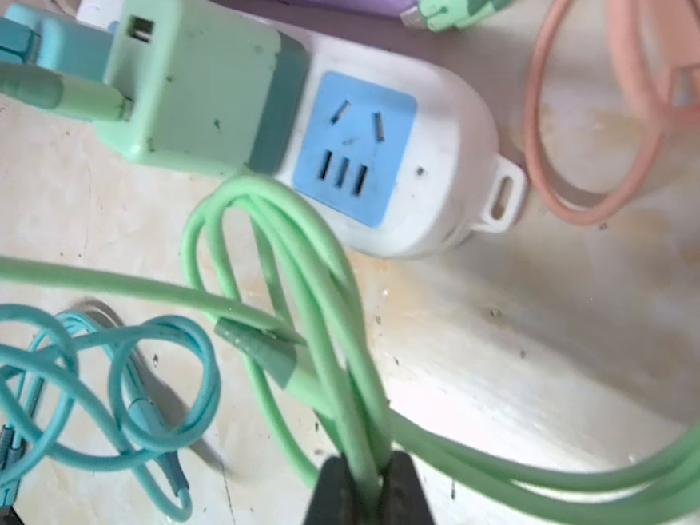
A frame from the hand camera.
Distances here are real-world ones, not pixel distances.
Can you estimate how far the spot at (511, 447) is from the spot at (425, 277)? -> It's about 1.9 inches.
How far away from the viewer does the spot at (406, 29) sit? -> Maybe 6.4 inches.
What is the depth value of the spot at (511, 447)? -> 6.0 inches from the camera.
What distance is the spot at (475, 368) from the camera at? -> The camera is 6.2 inches from the spot at (475, 368).
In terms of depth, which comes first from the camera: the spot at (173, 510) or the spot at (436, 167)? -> Should be the spot at (436, 167).
